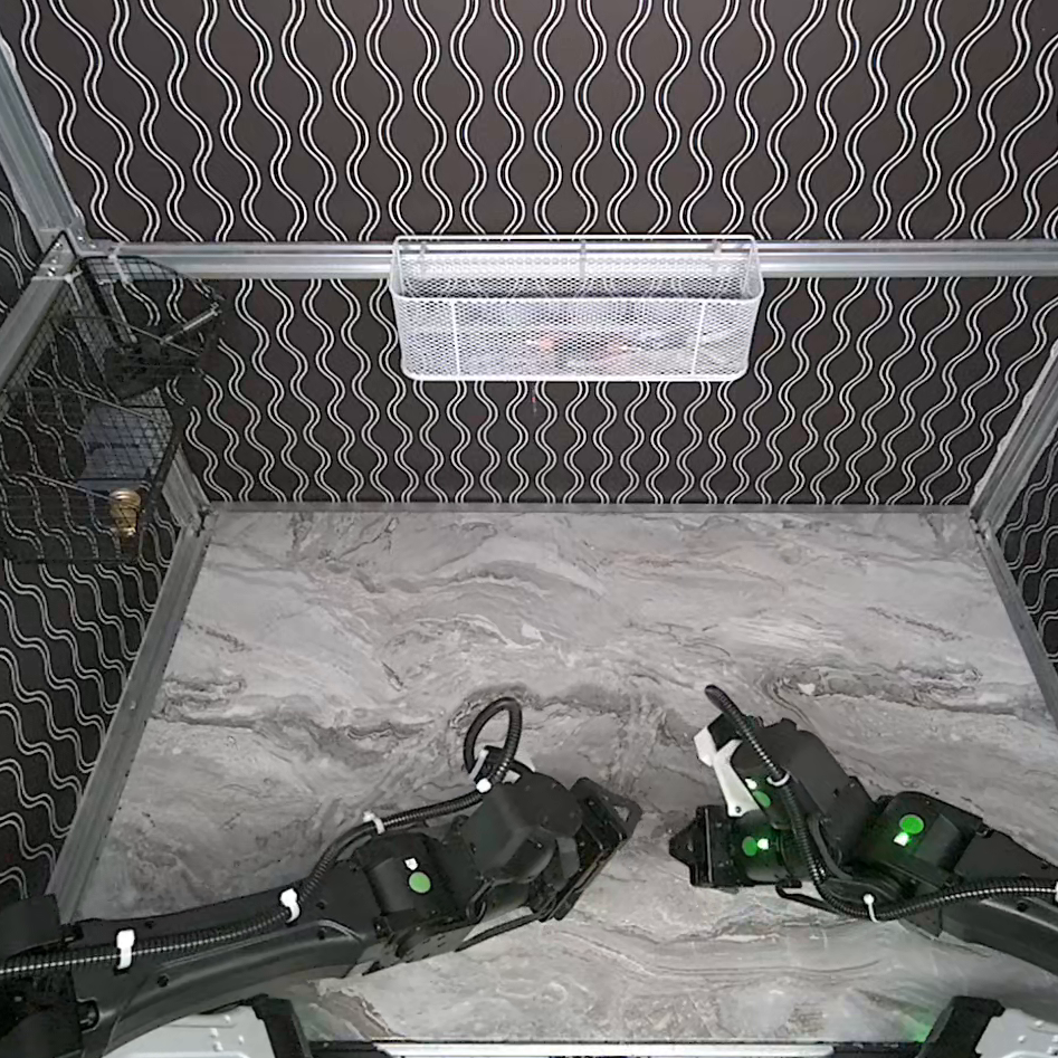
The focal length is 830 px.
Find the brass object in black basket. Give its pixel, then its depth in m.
(120, 508), 0.828 m
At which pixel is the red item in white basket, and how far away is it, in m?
(547, 343), 0.973 m
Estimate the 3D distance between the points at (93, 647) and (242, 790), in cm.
27.0
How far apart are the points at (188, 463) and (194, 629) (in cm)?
26.2
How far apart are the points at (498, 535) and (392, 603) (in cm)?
18.5
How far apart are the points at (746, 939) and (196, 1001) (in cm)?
56.4
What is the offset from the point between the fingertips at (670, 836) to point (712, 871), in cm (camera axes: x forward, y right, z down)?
-11.0, 1.7, -0.2
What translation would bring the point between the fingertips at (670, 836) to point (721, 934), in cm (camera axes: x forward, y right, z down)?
6.3, 6.1, 11.9
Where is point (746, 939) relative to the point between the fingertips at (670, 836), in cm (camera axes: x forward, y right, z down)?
6.0, 8.6, 12.2
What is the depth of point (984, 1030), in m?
0.652
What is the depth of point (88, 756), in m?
1.001
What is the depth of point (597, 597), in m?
1.119
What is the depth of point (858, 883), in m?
0.569
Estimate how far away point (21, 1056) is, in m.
0.403
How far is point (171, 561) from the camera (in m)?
1.226
